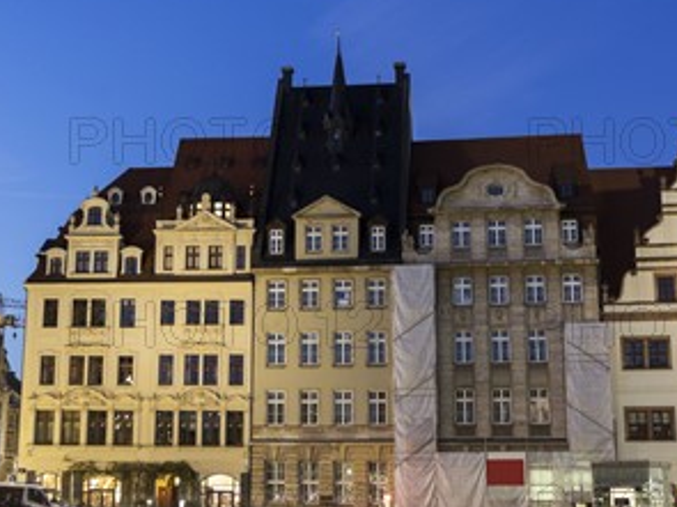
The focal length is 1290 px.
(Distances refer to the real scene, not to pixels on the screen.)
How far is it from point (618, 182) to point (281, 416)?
21.8 meters

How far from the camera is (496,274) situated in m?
62.4

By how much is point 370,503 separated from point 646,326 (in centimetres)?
1529

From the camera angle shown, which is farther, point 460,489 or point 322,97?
point 322,97

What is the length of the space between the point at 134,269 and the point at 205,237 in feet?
13.2

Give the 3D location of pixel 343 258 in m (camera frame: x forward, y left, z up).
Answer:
(64.42, -0.22, -0.22)

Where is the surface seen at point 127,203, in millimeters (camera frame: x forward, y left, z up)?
(70276, 11530, 2753)

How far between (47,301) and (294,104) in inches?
684

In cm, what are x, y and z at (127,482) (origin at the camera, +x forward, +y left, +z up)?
(6417, 1045, -1134)

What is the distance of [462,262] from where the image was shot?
62527 millimetres

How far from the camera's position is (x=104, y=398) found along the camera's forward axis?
64777 mm

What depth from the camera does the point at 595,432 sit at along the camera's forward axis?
5917 cm

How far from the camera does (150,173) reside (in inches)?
2854

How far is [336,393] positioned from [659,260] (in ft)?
54.3

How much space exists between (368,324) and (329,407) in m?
4.44

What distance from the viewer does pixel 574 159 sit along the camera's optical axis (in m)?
68.2

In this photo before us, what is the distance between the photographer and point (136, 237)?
6757 cm

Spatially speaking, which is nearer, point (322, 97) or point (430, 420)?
point (430, 420)

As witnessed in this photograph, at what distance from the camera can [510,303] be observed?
61.8 m

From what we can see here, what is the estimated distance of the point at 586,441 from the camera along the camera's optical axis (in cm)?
5917
